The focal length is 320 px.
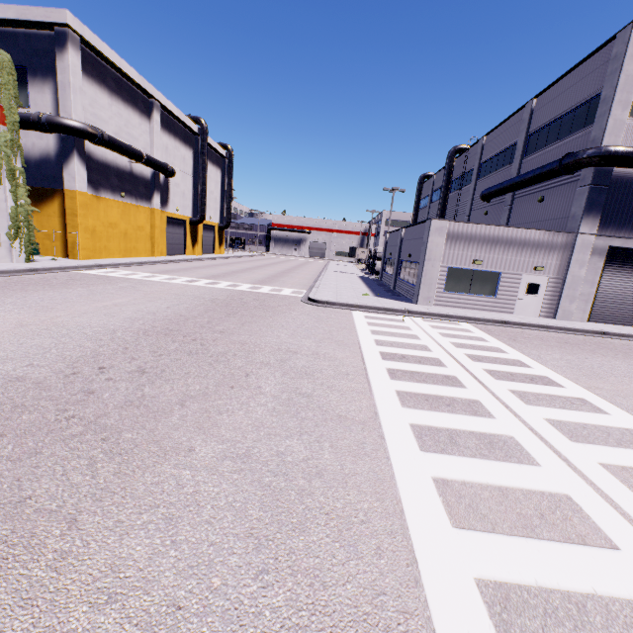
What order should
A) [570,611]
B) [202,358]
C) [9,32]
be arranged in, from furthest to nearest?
[9,32] > [202,358] > [570,611]

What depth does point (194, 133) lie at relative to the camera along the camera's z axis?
39.1 meters

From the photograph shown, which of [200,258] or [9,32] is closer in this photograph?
[9,32]

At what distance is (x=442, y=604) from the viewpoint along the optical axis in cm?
279

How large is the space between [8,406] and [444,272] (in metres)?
18.7

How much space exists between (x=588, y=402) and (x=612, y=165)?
15543mm

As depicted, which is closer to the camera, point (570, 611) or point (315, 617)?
point (315, 617)

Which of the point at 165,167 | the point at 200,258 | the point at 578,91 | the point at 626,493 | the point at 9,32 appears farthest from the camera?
the point at 200,258

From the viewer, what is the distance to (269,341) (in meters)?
9.73

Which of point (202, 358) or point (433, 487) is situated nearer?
point (433, 487)

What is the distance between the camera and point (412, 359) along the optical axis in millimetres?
9438

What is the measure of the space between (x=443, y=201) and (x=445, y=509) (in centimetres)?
4022

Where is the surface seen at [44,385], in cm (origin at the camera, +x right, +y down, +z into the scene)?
(-500, 126, 580)

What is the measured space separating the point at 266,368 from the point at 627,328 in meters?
21.3

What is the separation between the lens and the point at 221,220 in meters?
51.9

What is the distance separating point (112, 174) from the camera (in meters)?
26.6

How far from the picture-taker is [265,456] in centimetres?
449

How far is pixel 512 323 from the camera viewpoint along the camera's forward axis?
16391mm

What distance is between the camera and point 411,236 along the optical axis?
22719 millimetres

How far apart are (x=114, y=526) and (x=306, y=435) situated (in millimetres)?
2666

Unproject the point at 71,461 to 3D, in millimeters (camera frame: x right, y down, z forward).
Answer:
(-3112, 1842, 4023)

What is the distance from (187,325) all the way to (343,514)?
27.9 ft

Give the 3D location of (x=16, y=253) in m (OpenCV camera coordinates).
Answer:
(-17.81, -3.73, 18.78)
